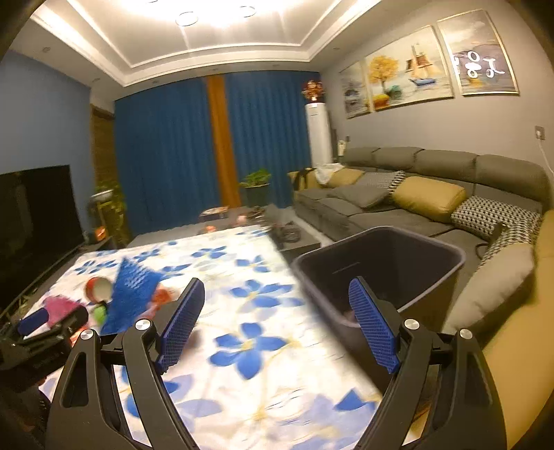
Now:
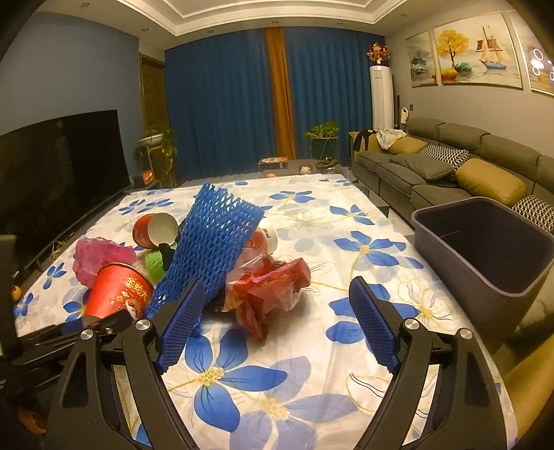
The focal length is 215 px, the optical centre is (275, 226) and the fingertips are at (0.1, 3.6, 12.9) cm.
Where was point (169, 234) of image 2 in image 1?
[107, 293]
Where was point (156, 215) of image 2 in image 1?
[98, 278]
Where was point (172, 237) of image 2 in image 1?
[109, 296]
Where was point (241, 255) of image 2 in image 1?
[147, 308]
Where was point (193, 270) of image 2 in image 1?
[119, 319]
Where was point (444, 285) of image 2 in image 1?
[321, 318]
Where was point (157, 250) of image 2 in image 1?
[102, 305]
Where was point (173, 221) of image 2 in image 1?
[109, 283]
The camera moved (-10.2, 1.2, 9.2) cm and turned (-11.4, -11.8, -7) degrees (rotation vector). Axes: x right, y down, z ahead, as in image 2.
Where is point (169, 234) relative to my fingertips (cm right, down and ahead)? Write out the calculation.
Same point in image 1: (107, 293)
Lens distortion: too large to triangulate
Depth ≈ 29.6 cm
Right of the camera ≈ -15.9 cm
Down from the camera ≈ 1.2 cm
Offset = (right, down, depth) - fingertips = (-15.9, 1.2, 29.6) - (0.1, 3.6, 12.9) = (-16.0, -2.4, 16.7) cm
Between the fingers? no
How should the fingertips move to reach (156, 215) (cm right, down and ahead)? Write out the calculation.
Same point in image 1: (98, 278)
Lens distortion: too large to triangulate
Depth ≈ 28.0 cm
Right of the camera ≈ -17.5 cm
Down from the camera ≈ -1.7 cm
Offset = (right, down, depth) - fingertips = (-17.5, -1.7, 28.0) - (0.1, 3.6, 12.9) = (-17.6, -5.3, 15.1) cm
Between the fingers? no
